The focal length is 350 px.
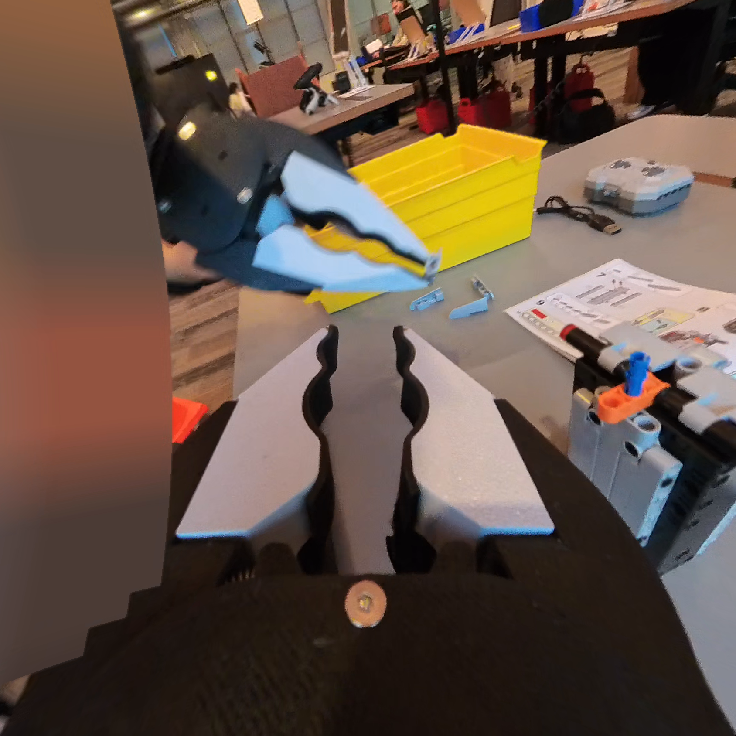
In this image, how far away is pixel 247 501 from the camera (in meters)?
0.07

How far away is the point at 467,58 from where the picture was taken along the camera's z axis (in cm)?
268.0

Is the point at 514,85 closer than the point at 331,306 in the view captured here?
No

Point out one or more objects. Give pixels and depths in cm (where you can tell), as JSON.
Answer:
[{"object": "black cable", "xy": [583, 215]}, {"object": "table", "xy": [361, 393], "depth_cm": 31.7}, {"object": "open instruction booklet", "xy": [632, 303], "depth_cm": 29.1}, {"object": "yellow bin", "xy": [474, 194], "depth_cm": 36.5}, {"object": "blue pin", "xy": [636, 369], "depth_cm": 10.8}, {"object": "grey remote", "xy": [637, 185], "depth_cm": 36.7}]

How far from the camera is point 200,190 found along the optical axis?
0.606 feet

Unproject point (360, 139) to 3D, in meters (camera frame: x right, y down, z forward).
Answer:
(-0.104, -3.231, 4.878)

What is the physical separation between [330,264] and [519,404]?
6.69 inches

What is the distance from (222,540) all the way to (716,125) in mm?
763

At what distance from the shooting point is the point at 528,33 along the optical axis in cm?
204.5

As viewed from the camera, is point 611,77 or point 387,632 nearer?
point 387,632

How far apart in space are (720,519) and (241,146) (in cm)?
27.4

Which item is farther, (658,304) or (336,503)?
(658,304)

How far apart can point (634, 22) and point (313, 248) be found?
7.744 ft

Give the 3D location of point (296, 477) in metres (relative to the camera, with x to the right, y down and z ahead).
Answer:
(-0.015, 0.023, 0.074)

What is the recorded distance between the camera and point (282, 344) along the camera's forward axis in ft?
1.37

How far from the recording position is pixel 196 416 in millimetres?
1314

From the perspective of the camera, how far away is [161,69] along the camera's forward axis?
479.4 centimetres

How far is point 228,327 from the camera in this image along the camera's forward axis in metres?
2.04
